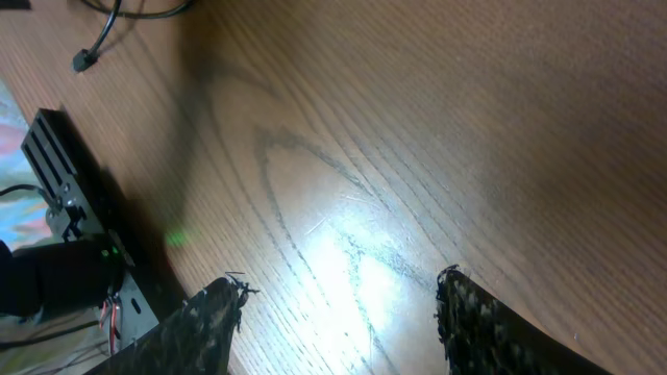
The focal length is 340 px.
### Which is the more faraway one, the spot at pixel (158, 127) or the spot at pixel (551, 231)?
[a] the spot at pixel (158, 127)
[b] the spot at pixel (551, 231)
a

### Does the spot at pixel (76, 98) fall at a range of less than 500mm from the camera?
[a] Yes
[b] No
a

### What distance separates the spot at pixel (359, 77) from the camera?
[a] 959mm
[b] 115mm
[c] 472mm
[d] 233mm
d

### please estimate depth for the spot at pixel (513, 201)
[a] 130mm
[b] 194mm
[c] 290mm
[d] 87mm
b

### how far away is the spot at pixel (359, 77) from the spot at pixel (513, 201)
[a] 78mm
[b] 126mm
b

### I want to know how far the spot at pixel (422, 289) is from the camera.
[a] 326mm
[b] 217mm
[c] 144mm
b

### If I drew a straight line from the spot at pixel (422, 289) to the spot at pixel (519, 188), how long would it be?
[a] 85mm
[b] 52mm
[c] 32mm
a

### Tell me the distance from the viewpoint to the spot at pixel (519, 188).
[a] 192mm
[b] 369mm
a

